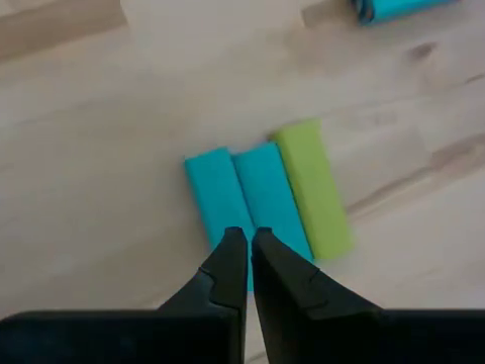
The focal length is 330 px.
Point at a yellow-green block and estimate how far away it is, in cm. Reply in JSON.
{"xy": [321, 210], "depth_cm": 17.8}
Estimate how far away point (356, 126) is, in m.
0.195
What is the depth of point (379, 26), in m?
0.196
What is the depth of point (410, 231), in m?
0.201
